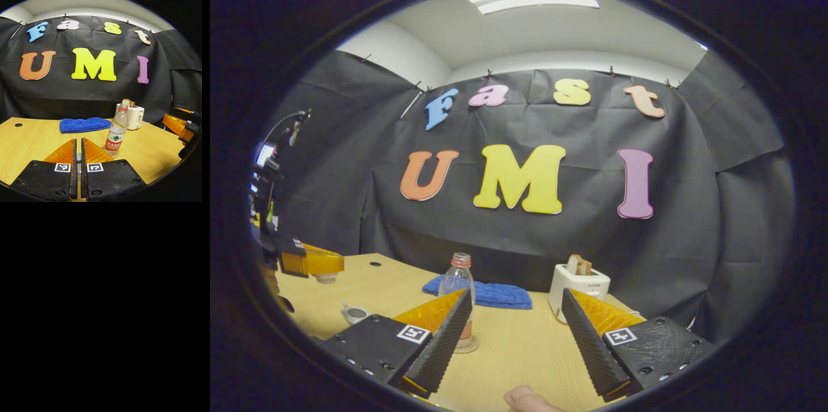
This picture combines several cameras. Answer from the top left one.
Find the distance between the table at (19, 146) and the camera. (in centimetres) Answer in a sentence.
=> The estimated depth of the table at (19, 146) from the camera is 20.5 cm.
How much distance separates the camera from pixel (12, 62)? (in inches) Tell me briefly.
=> The z-distance from the camera to pixel (12, 62) is 16.3 in.
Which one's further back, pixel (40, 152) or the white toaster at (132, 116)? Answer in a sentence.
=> Comparing pixel (40, 152) with the white toaster at (132, 116), the object at greater depth is the white toaster at (132, 116).
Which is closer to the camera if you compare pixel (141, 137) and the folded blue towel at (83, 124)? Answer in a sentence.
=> Of pixel (141, 137) and the folded blue towel at (83, 124), the camera is closer to pixel (141, 137).
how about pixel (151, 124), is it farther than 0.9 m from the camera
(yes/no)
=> no
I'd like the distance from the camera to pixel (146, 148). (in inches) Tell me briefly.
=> The camera sees pixel (146, 148) at a depth of 13.0 in.
